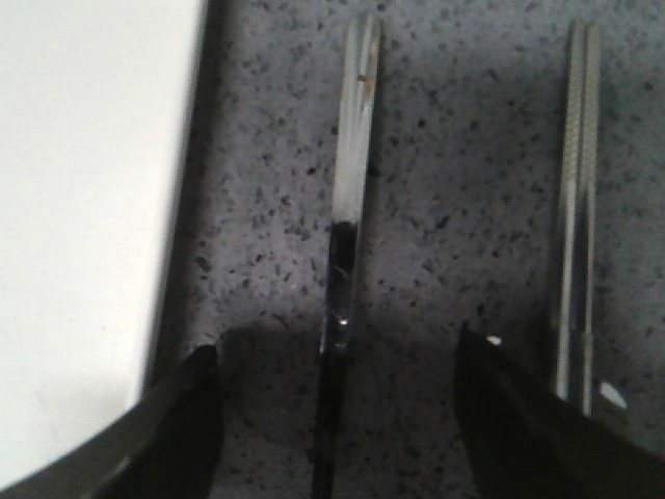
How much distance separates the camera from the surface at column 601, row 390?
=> 12 centimetres
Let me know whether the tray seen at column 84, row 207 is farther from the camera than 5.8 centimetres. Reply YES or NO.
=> YES
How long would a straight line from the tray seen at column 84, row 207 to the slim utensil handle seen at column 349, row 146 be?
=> 7 centimetres
